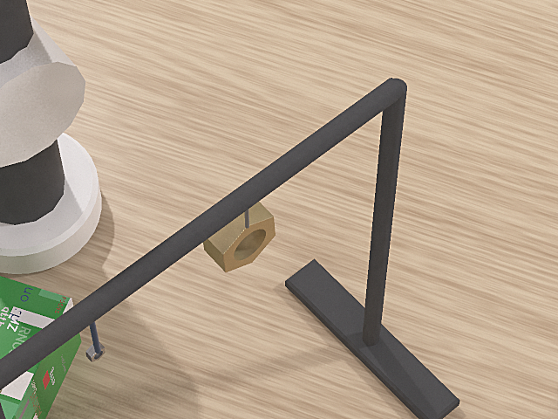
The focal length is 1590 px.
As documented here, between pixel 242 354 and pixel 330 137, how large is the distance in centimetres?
33.5

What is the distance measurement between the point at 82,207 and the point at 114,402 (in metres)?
0.16

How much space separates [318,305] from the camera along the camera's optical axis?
1.21m

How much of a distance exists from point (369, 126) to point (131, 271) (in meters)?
0.49

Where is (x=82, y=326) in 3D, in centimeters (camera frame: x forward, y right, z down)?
(84.2, -10.4, 6.2)

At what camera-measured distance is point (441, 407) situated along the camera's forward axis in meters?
1.16

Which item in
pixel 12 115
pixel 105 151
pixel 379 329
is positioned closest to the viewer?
pixel 12 115

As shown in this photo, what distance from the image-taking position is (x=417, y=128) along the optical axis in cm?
130.8

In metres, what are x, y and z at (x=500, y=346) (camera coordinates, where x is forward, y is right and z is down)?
(1.200, 0.167, 0.103)

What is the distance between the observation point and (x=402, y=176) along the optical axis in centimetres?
128.2

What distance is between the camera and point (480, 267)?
1237 millimetres

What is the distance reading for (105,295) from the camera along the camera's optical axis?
0.85 meters

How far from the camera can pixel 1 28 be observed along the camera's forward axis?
1.03m

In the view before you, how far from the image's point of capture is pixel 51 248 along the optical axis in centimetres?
121.1

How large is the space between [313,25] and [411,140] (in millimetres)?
143

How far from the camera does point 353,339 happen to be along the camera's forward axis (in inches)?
46.84

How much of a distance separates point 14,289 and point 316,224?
25.1 centimetres

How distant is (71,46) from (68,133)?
0.09 metres

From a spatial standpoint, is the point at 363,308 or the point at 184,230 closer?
the point at 184,230

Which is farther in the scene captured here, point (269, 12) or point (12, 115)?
point (269, 12)

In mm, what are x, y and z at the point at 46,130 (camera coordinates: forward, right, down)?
(1116, -163, -55)

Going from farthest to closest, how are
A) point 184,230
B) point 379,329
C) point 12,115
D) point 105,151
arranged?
point 105,151, point 379,329, point 12,115, point 184,230
